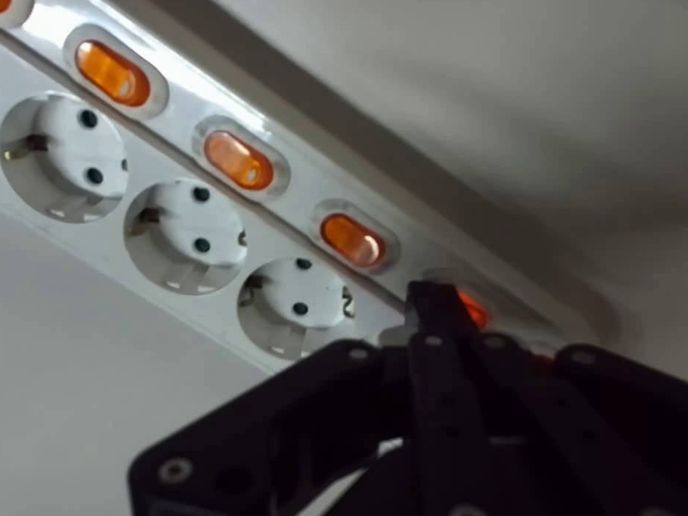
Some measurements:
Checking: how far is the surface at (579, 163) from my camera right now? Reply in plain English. Roughly 7.6 inches from the viewpoint.
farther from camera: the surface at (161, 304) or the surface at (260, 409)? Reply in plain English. Probably the surface at (161, 304).
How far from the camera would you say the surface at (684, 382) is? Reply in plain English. Roughly 4.5 inches from the viewpoint.
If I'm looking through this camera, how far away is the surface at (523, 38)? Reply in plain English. Its depth is about 6.9 inches.
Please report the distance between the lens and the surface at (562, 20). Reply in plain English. It's about 6.8 inches away.
